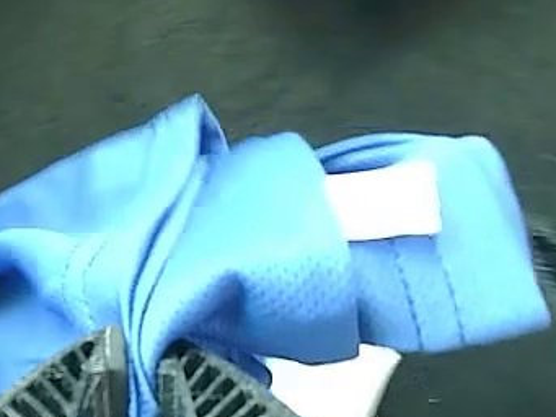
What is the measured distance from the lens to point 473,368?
1.061ft

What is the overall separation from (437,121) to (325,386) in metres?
0.13

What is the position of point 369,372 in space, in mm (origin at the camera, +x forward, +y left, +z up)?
(320, -39, -70)

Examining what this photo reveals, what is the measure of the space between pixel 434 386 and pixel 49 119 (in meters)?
0.22

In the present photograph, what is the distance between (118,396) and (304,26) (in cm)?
27.8

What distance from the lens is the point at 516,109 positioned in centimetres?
35.3

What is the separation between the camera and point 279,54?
0.37 m

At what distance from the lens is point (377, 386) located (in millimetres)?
320

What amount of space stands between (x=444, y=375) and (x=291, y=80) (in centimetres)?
15.3

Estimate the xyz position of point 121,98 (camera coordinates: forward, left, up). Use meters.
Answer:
(0.366, 0.078, 0.055)

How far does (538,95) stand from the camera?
0.35 meters

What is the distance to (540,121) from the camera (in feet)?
1.15

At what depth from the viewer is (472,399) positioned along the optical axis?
0.32 meters

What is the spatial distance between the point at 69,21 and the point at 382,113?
166 mm

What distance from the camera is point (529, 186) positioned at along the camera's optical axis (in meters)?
0.34

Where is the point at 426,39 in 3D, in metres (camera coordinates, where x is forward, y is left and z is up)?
(0.364, -0.069, 0.079)

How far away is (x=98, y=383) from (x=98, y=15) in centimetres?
30.0

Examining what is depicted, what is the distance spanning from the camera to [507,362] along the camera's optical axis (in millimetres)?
324
